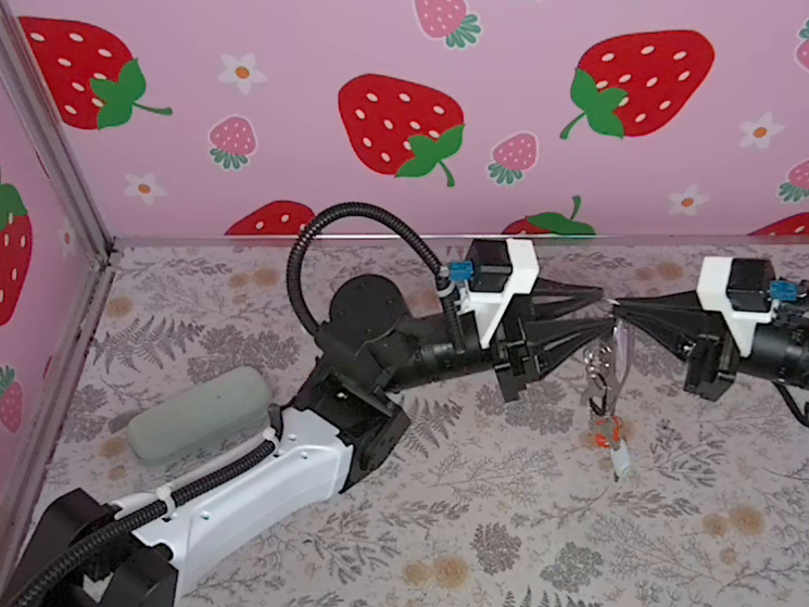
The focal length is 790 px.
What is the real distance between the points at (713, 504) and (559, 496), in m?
0.19
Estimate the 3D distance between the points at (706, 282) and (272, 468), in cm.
33.4
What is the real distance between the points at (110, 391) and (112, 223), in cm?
31.5
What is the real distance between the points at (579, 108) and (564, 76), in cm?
5.7
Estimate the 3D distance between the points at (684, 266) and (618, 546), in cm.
48.1
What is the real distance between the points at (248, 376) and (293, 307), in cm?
51.3
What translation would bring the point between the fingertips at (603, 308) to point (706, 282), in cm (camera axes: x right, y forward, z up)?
5.4, -9.1, 1.8
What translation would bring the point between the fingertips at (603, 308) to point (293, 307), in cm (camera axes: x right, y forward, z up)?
-24.0, -9.5, 0.0
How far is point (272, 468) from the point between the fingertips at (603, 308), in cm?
29.6
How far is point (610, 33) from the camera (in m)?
1.02
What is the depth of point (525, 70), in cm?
106.3
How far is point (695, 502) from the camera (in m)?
0.97
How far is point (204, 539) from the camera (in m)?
0.50
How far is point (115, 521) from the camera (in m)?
0.48
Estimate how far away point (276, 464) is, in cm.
55.7
